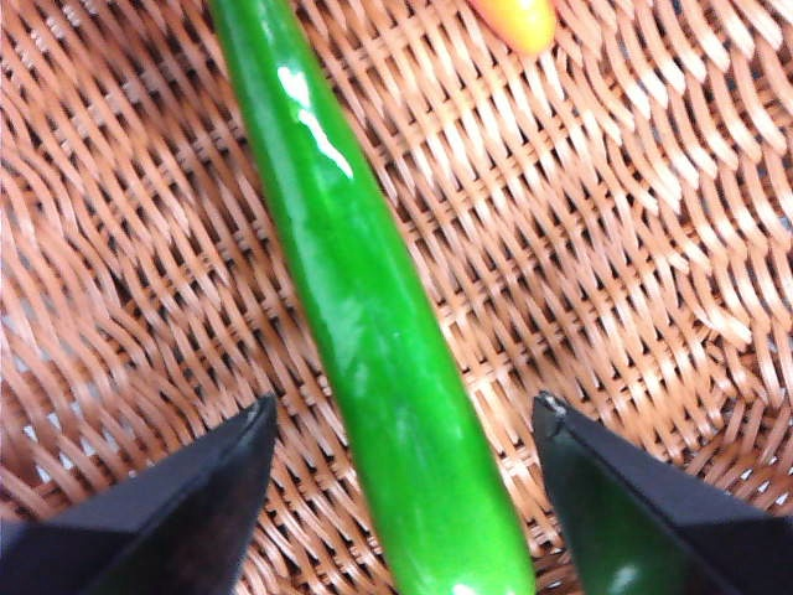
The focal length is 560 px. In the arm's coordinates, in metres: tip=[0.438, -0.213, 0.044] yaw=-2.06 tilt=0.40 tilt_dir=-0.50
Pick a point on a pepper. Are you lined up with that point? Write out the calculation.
Pepper: at (447, 526)
Spot straight below the gripper: (405, 412)
Offset right in the picture ≈ 0.008 m
Offset up in the picture ≈ -0.024 m
Picture right, in the arm's axes = (cos(yaw), sin(yaw)) = (cos(-2.06), sin(-2.06)) = (-0.470, -0.883)
Picture up, in the arm's axes = (-sin(yaw), cos(yaw)) = (0.883, -0.470)
Move = offset right × picture right + offset up × picture up = 0.008 × (-0.470, -0.883) + (-0.024) × (0.883, -0.470) = (-0.025, 0.004) m
Goal = tip + move = (0.438, -0.213) + (-0.025, 0.004) = (0.413, -0.209) m
Distance to move = √((-0.025)² + 0.004²) = 0.025 m
Lined up (within 0.02 m)? 0.025 ≥ 0.02, so no
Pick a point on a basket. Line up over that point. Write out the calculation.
Basket: at (590, 195)
Spot straight below the gripper: (405, 412)
Offset right in the picture ≈ 0.052 m
Offset up in the picture ≈ 0.056 m
Picture right, in the arm's axes = (cos(yaw), sin(yaw)) = (cos(-2.06), sin(-2.06)) = (-0.470, -0.883)
Picture up, in the arm's axes = (-sin(yaw), cos(yaw)) = (0.883, -0.470)
Move = offset right × picture right + offset up × picture up = 0.052 × (-0.470, -0.883) + 0.056 × (0.883, -0.470) = (0.025, -0.072) m
Goal = tip + move = (0.438, -0.213) + (0.025, -0.072) = (0.463, -0.285) m
Distance to move = √(0.025² + (-0.072)²) = 0.076 m
Lined up already (within 0.02 m)? 0.076 ≥ 0.02, so no
